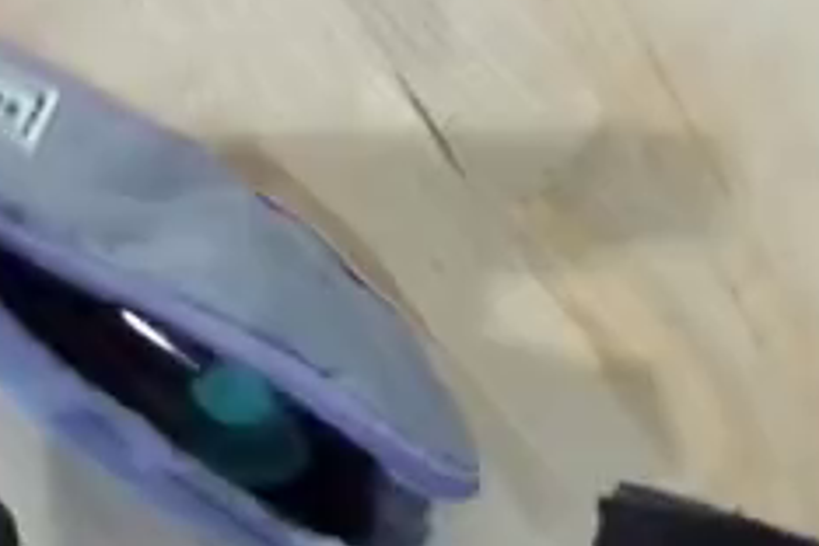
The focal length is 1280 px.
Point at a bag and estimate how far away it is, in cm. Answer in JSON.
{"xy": [155, 306], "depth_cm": 29.9}
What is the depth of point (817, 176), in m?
0.396
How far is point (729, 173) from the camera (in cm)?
39.4
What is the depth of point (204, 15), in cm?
37.5
